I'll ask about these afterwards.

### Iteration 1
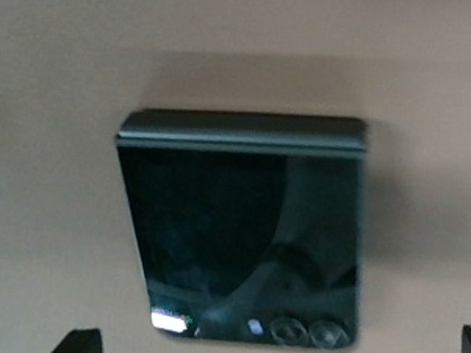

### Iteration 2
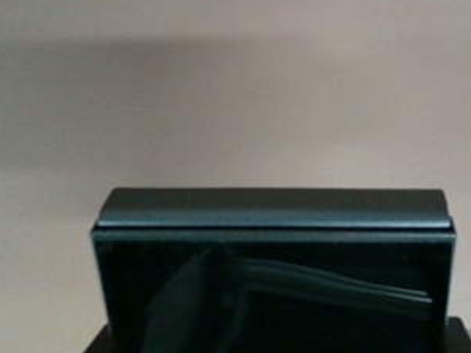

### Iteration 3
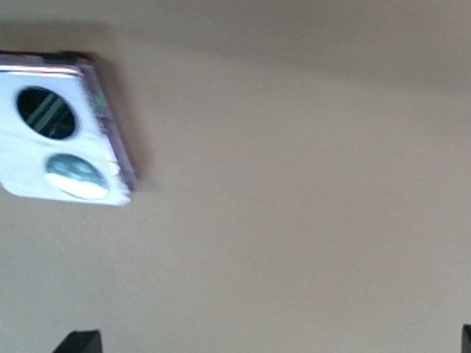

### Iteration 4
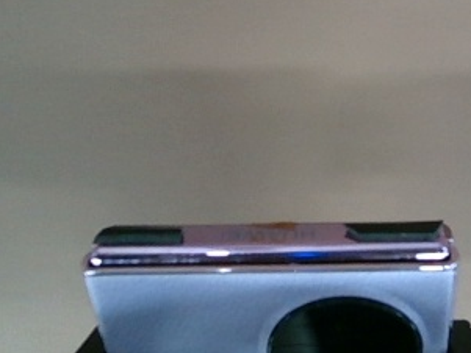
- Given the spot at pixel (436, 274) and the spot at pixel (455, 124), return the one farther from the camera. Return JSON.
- {"value": "spot at pixel (455, 124)"}
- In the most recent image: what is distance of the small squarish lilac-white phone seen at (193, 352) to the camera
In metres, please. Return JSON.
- {"value_m": 0.136}
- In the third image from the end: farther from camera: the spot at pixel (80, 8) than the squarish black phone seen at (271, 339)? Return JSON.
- {"value": true}
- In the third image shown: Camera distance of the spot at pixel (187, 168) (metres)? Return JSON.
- {"value_m": 0.311}
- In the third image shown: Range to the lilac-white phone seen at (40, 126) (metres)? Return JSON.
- {"value_m": 0.299}
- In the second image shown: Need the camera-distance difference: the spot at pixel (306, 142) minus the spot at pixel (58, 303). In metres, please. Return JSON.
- {"value_m": -0.061}
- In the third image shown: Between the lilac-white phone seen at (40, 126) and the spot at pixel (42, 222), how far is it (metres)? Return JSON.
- {"value_m": 0.101}
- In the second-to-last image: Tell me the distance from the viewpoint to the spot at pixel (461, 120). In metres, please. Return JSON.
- {"value_m": 0.241}
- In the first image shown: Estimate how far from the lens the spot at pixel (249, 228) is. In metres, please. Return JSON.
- {"value_m": 0.180}
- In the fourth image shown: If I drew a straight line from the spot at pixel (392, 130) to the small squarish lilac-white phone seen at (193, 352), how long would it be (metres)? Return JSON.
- {"value_m": 0.125}
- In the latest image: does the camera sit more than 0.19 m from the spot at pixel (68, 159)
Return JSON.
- {"value": true}
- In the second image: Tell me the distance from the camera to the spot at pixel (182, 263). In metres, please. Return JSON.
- {"value_m": 0.128}
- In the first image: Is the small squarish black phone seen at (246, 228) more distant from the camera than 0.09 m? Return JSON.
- {"value": true}
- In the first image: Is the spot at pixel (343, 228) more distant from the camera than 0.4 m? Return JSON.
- {"value": false}
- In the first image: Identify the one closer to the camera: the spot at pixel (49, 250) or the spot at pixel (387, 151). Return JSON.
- {"value": "spot at pixel (387, 151)"}
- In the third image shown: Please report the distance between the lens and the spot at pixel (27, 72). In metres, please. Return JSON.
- {"value_m": 0.276}
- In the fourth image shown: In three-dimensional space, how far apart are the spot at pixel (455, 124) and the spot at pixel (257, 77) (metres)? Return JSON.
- {"value_m": 0.077}
